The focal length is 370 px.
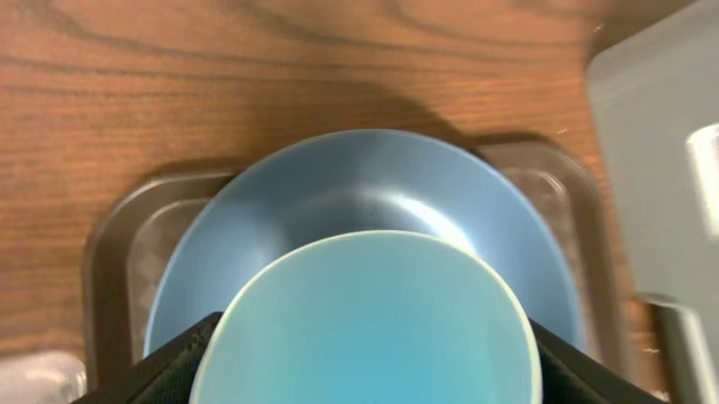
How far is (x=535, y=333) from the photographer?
79 millimetres

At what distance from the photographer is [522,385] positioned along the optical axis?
7.0 cm

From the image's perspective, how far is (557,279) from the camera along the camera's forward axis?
184mm

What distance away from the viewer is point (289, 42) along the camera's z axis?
226 mm

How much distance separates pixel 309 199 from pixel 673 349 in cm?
25.5

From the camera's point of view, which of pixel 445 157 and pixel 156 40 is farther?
pixel 156 40

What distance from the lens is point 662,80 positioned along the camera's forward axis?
8.20 inches

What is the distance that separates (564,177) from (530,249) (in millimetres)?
77

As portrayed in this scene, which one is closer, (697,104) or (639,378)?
(697,104)

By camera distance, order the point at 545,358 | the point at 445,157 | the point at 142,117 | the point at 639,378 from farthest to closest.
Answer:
the point at 639,378 → the point at 142,117 → the point at 445,157 → the point at 545,358

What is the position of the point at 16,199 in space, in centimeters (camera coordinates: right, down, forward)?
(-18.3, -0.2, 19.1)

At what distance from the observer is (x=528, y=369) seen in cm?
7.1

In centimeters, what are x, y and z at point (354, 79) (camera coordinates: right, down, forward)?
(-0.5, -7.8, 23.0)

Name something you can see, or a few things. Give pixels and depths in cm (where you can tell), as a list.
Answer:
- cup (376, 320)
- plate (338, 181): 19.7 cm

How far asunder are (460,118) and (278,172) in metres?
0.130

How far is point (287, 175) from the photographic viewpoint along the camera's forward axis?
17.7 cm

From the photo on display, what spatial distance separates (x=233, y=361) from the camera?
8.4cm

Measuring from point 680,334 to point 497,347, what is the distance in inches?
8.83
